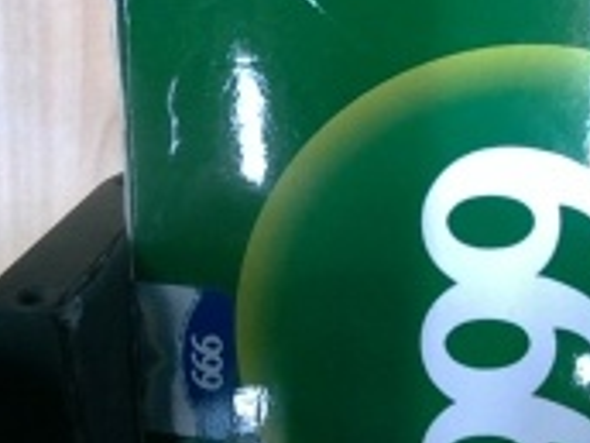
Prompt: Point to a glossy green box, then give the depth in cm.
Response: (509,211), 7.0 cm

